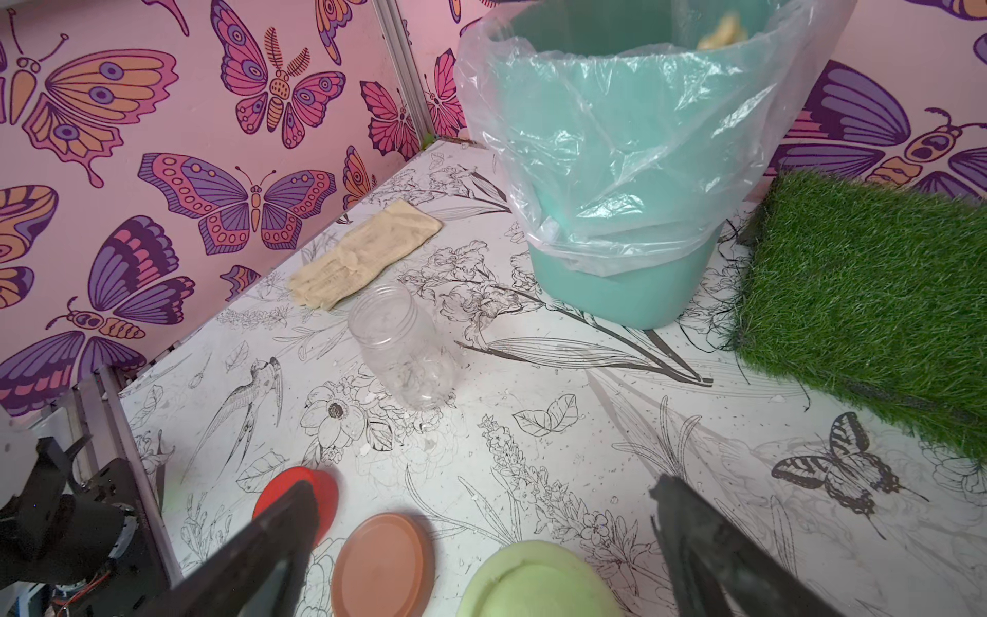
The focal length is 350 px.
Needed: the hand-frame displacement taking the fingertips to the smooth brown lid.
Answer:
Head 8.3 cm left, 21.9 cm down and 10.2 cm forward.
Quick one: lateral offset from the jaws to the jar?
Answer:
Something like 7.1 cm left.
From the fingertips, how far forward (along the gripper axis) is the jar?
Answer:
19.7 cm from the fingertips.
